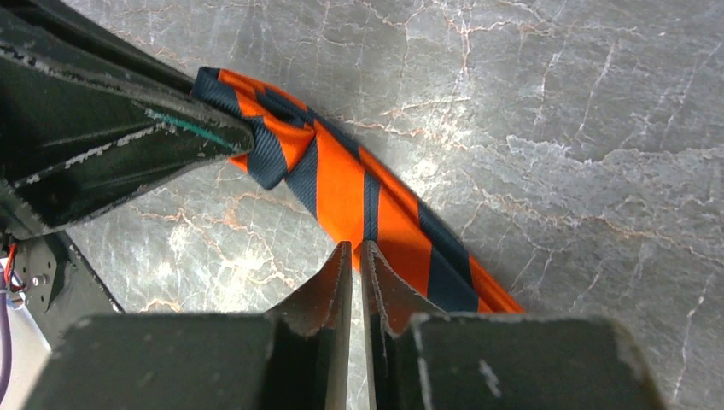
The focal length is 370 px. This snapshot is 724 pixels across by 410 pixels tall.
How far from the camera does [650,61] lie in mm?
109

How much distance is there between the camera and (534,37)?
0.123 m

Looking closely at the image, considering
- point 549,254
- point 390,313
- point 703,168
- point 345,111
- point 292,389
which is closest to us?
point 292,389

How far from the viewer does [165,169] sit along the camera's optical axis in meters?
0.145

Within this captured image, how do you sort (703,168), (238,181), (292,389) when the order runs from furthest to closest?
(238,181) > (703,168) > (292,389)

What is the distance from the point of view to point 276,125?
151 mm

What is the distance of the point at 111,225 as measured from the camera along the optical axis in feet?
0.903

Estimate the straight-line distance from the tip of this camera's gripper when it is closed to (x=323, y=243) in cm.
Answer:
3.2

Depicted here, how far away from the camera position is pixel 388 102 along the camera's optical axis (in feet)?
0.499

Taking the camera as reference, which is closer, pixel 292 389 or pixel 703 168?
pixel 292 389

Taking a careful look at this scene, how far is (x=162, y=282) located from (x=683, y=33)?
287 millimetres

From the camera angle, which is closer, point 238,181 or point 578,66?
point 578,66

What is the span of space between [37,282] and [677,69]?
0.458 meters

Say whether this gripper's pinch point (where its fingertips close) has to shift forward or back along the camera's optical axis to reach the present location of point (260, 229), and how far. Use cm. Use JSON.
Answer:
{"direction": "forward", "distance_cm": 4.7}

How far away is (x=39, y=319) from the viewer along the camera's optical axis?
35.4 centimetres

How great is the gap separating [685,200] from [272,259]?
16.9 cm

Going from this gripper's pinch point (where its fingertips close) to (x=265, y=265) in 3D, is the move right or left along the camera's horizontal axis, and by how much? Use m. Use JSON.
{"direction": "left", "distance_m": 0.049}

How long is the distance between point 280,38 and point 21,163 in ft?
0.374

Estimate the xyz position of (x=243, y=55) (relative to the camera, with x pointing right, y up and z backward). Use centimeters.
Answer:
(-6.0, 7.8, -19.0)

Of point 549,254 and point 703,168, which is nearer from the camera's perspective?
point 703,168

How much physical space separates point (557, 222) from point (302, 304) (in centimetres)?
9.2

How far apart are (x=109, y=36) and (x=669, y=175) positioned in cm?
19.0

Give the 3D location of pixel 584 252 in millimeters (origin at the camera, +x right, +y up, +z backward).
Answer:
(75, -15, -122)

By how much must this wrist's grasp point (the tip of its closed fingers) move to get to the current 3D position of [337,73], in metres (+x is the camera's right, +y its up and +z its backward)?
(-0.008, 0.076, -0.013)

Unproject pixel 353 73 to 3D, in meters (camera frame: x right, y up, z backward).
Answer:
(-0.003, 0.057, -0.159)

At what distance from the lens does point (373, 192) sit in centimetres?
15.2

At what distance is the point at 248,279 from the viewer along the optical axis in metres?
0.206
